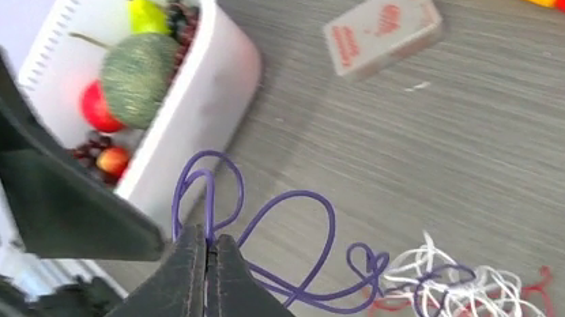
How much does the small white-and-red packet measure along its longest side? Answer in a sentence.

It's about 4.3 inches long.

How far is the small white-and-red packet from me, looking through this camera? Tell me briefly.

Roughly 21.0 inches from the viewpoint.

